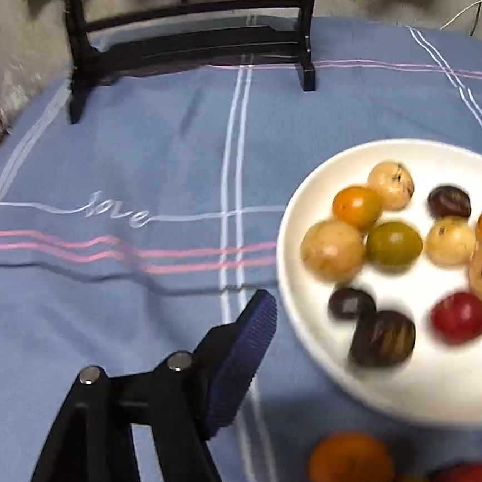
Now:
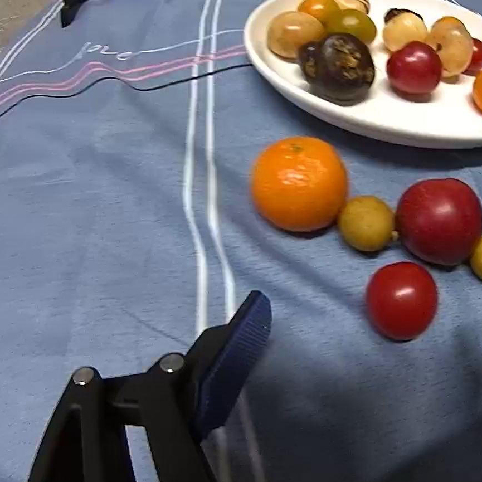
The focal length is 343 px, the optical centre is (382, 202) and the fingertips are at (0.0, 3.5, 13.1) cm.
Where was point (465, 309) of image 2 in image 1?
out of view
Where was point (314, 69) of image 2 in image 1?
[355, 330]
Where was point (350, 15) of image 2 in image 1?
[395, 230]
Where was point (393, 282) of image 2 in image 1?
out of view
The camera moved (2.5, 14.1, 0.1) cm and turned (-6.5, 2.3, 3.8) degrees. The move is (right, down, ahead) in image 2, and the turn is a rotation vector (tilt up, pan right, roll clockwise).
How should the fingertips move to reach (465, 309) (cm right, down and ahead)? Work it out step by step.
Match in image 1: out of view, so can't triangulate
Depth ≈ 15.3 cm
Right of the camera ≈ 3.9 cm
Down from the camera ≈ 5.0 cm
From the fingertips = (right, down, depth) − fingertips = (3.9, 5.0, 15.3) − (0.0, 3.5, 13.1) = (3.9, 1.5, 2.2) cm
Would the fingertips close on that exact spot? no
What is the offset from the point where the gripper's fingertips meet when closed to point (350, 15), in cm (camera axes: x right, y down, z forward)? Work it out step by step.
Match in image 1: (395, 230)
Lens distortion: too large to triangulate
Depth ≈ 24.3 cm
Right of the camera ≈ -2.5 cm
Down from the camera ≈ -14.9 cm
From the fingertips = (right, down, depth) − fingertips = (-2.5, -14.9, 24.3) − (0.0, 3.5, 13.1) = (-2.5, -18.4, 11.2) cm
Would the fingertips close on that exact spot? no
